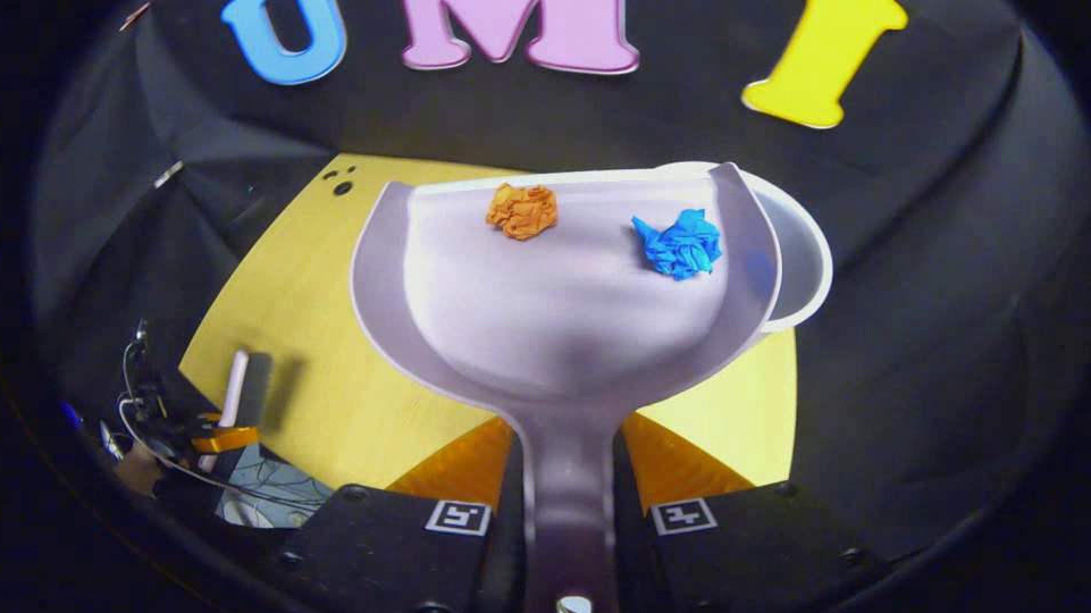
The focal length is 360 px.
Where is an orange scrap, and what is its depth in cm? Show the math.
Position in the image: (522, 207)
Edge pixels: (489, 209), (557, 215)
Apparent size = sqrt((557 - 489)^2 + (215 - 209)^2) = 68 px
True size ≈ 3.5 cm
Distance from the camera = focal length * true size / apparent size = 360 * 3.5 / 68 = 18.5 cm
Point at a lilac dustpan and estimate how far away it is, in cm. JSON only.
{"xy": [537, 326], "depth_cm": 16.2}
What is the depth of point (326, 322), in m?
0.52
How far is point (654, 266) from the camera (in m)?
0.17
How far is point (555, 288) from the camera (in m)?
0.17
